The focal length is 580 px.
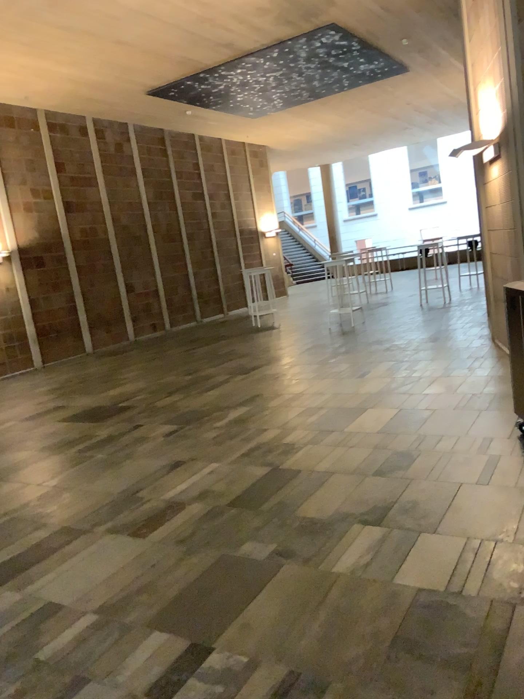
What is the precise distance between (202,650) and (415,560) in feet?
3.30

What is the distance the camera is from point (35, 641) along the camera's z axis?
2.43m

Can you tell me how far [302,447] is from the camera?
428cm

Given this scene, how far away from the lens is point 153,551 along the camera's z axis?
3023 mm

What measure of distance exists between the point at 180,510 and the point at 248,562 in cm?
84

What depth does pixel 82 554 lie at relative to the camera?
310cm

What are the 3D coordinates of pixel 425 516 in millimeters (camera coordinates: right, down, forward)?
(833, 863, 2967)

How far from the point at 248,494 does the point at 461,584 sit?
1.52 metres

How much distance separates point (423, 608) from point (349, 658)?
1.27 feet

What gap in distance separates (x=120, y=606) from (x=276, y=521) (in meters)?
0.94

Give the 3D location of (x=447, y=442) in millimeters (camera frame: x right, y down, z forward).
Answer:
(1251, 643, 3930)

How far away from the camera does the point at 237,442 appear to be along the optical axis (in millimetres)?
4633

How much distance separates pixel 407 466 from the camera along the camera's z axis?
3.63 meters

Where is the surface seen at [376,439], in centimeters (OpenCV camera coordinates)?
(82, 67, 420)

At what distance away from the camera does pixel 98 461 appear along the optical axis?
4621 mm

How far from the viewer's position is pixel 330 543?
2838mm

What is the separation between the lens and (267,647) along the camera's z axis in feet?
7.09
